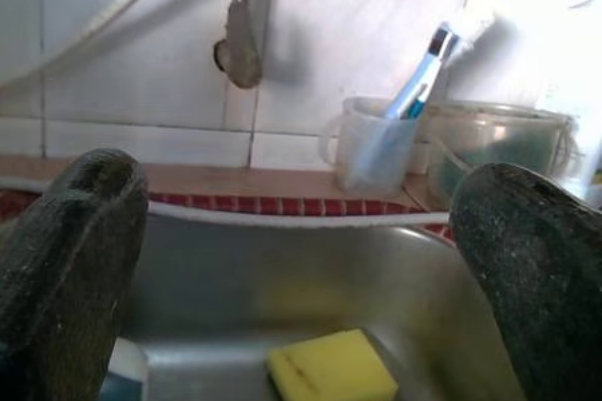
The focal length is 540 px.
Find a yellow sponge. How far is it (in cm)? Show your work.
Position in the image: (329, 376)
Edges: (280, 390), (382, 363)
Size in the image = √((382 - 280)² + (390 - 363)²) = 106 px
Physical size ≈ 9.4 cm
Distance = focal length × physical size / size in the image = 540 × 9.4 / 106 = 47.9 cm
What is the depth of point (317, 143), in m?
0.529
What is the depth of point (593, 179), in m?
0.482
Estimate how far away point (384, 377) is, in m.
0.458
